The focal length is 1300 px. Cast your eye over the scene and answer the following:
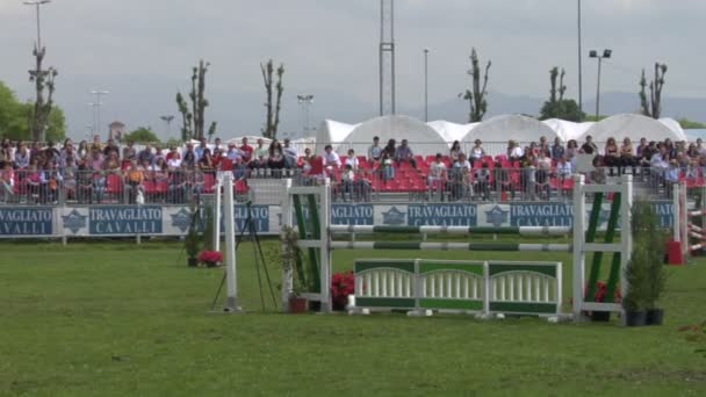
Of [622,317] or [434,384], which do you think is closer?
[434,384]

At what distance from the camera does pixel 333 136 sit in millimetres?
52688

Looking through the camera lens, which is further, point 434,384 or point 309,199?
point 309,199

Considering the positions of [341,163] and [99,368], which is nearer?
[99,368]

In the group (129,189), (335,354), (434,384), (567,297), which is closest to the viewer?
(434,384)

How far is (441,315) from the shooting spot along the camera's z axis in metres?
16.8

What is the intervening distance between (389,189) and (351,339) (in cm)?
2501

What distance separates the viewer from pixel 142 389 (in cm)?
1079

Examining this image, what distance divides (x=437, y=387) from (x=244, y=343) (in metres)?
3.67

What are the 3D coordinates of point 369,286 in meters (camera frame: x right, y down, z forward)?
(0.22, 1.15, 17.00)

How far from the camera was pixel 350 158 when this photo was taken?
132 feet

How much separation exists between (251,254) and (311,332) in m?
17.8

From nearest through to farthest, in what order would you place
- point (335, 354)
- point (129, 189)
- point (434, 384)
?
point (434, 384), point (335, 354), point (129, 189)

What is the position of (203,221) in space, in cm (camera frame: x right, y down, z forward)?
(-316, 48, 2742)

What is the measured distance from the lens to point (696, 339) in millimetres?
9727

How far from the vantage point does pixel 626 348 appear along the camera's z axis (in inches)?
507

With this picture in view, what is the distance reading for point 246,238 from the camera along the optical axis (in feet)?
135

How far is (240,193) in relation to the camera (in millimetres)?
38219

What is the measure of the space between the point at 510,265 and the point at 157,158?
24.9m

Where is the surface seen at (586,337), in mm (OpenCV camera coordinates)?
(2525, 1497, 13977)

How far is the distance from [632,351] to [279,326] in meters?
4.52

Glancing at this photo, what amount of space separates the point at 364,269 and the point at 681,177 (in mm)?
23181

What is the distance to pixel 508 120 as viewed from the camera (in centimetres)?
5231
